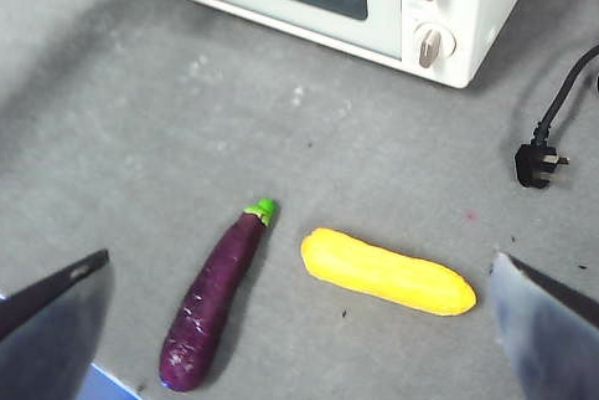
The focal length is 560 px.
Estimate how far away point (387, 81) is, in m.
0.556
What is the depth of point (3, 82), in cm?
62.6
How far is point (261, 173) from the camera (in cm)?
51.5
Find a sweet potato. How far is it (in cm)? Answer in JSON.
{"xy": [211, 298], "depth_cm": 41.9}
